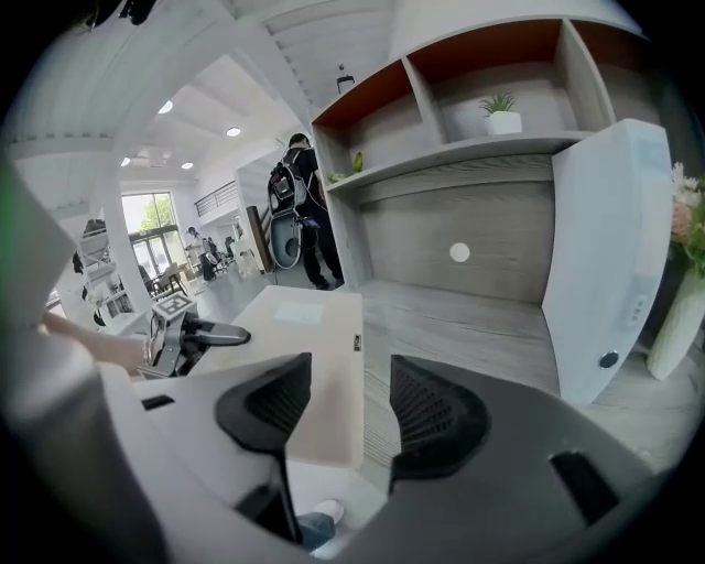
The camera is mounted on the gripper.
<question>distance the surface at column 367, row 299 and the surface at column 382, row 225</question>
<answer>approximately 0.238 m</answer>
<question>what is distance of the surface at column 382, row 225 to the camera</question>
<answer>approximately 0.513 m</answer>
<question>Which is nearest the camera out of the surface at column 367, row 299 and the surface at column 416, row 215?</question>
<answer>the surface at column 416, row 215</answer>
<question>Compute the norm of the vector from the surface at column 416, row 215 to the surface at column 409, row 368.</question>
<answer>approximately 0.434 m</answer>
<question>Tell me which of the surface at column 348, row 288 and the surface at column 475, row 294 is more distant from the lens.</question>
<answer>the surface at column 348, row 288</answer>
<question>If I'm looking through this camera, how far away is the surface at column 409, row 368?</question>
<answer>approximately 0.074 m</answer>
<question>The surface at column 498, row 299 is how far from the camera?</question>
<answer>approximately 0.342 m</answer>
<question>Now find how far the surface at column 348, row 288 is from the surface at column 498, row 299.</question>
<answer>approximately 0.444 m</answer>
